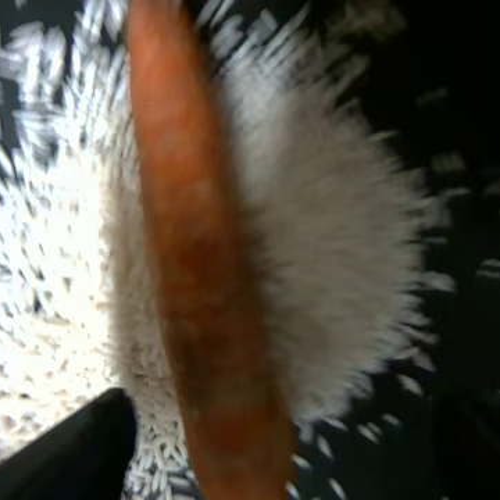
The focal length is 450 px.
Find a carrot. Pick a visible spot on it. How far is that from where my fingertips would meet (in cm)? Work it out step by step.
Where the fingertips would meet: at (275, 410), depth ≈ 9.5 cm
Carrot: at (231, 402), depth ≈ 10.0 cm
Ahead = object depth - fingertip depth = 10.0 - 9.5 = 0.5 cm
Right of the fingertips ≈ -1.0 cm
Down from the fingertips ≈ 0.0 cm
Distance = sqrt(ahead^2 + right^2 + down^2) = sqrt(0.5^2 + (-1.0)^2 + 0.0^2) = 1.1 cm
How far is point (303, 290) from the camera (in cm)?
12.8
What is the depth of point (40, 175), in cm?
11.0
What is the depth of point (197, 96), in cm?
9.5
